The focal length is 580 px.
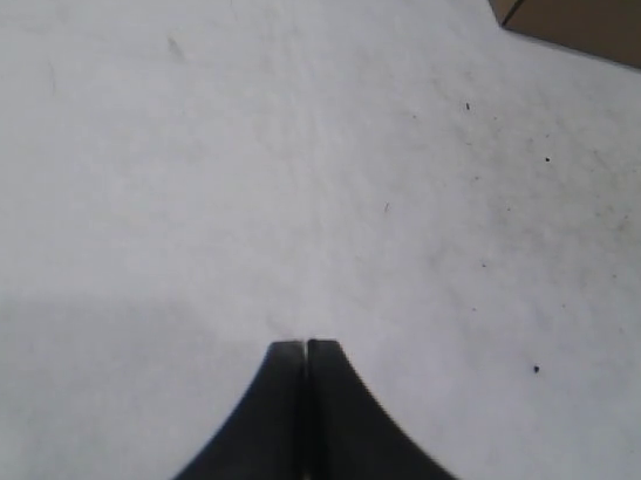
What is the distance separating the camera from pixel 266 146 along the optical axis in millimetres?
241

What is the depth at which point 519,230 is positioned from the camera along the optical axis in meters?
0.277

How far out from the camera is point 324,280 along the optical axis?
21.7 centimetres

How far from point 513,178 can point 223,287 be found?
0.171m

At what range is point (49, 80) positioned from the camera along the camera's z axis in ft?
0.705

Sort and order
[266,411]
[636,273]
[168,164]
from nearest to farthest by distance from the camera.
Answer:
[266,411] < [168,164] < [636,273]

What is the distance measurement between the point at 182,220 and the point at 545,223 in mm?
179

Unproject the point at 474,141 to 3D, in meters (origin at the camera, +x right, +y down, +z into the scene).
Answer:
(0.079, -0.051, 0.301)

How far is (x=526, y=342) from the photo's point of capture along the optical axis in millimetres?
241

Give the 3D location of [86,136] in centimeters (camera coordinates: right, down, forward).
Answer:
(-8.6, -3.8, 20.8)

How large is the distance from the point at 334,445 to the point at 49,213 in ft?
0.476

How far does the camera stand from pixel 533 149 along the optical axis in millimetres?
318

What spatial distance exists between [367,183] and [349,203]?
1.6 centimetres

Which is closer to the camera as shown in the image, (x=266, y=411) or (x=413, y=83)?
(x=266, y=411)

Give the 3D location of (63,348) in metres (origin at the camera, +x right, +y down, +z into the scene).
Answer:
(-0.075, 0.031, 0.168)

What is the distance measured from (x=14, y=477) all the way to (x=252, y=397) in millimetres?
93

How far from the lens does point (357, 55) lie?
11.86 inches

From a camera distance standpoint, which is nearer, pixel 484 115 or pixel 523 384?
pixel 523 384

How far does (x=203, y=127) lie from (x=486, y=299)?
137mm

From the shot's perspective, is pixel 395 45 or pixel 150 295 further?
pixel 395 45

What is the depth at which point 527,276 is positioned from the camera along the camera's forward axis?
26.2 cm

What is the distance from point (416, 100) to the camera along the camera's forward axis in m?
0.300

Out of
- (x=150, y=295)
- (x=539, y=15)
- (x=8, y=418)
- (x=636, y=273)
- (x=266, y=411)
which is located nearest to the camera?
(x=266, y=411)
